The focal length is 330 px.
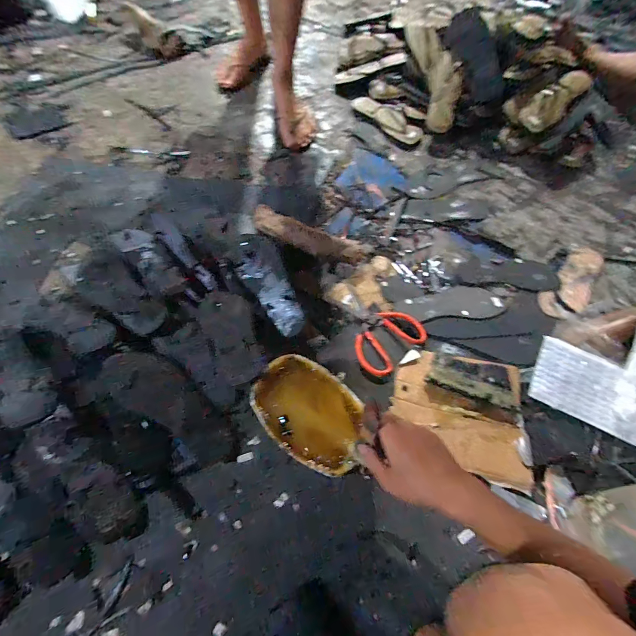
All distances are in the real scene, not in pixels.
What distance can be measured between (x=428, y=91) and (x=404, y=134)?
0.478 feet

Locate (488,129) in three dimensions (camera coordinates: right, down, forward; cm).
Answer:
(47.7, -52.6, 92.4)

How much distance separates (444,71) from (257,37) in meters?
0.532

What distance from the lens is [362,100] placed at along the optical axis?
98.4 cm

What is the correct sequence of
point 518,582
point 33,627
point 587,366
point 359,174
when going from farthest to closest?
1. point 359,174
2. point 587,366
3. point 33,627
4. point 518,582

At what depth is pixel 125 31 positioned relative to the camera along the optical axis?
3.581ft

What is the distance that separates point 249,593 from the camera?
48.0cm

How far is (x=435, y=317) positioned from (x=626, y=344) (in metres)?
0.333

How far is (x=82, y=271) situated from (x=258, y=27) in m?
0.821

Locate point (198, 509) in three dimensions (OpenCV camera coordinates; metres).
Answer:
(-0.187, 0.299, 0.516)

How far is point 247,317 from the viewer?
2.082 feet

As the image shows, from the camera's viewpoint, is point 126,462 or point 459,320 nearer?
point 126,462

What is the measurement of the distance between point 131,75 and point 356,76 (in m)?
0.704

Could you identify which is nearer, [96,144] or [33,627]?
[33,627]

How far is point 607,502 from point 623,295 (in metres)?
0.489

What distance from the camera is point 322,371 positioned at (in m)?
0.536

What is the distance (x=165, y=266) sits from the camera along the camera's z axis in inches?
25.75

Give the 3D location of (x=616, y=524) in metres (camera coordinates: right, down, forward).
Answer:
(0.390, 0.270, 0.432)

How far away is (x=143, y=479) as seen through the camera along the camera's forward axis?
52.1 cm

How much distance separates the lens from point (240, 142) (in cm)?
92.3

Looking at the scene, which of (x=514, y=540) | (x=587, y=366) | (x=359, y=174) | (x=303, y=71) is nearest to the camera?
(x=514, y=540)

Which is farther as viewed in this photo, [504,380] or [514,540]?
[504,380]

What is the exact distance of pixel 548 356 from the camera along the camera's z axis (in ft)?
2.002
